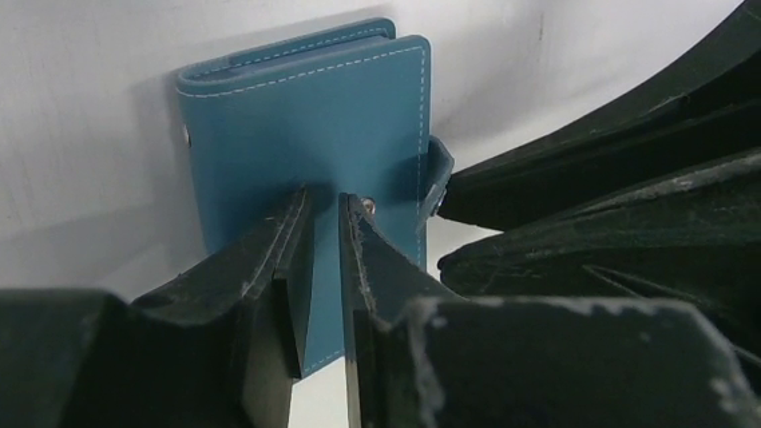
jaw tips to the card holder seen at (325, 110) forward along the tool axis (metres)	0.017
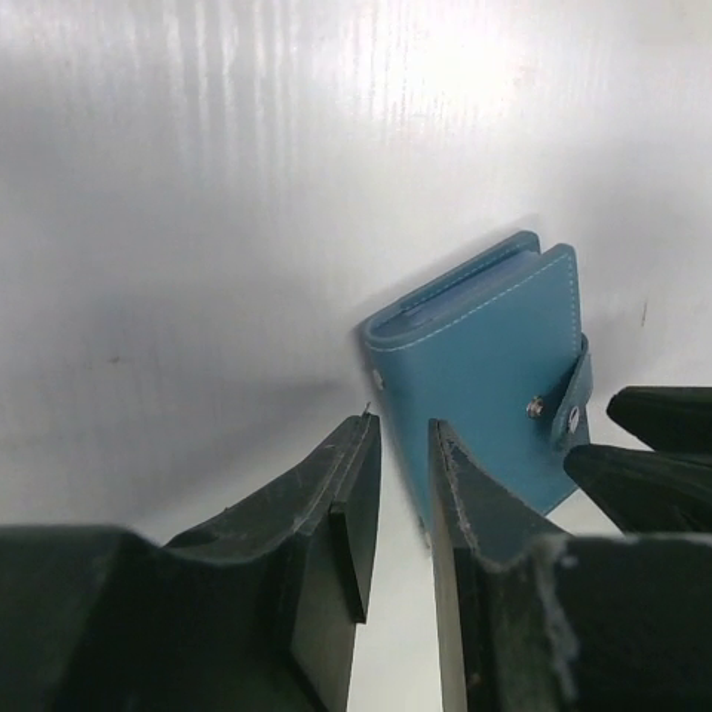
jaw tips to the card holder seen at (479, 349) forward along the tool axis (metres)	0.034
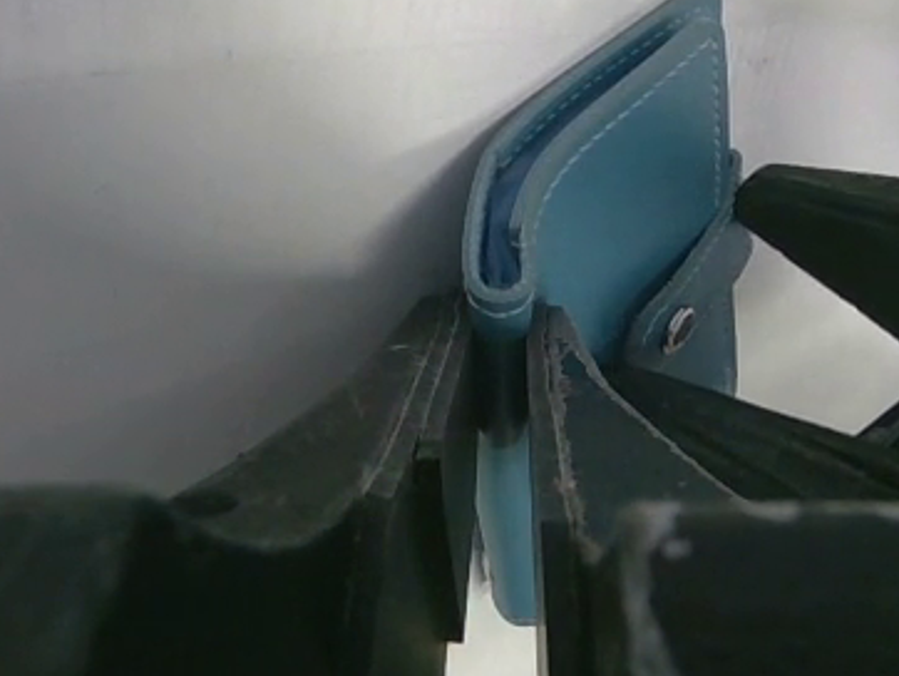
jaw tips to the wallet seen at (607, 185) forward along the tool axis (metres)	0.020
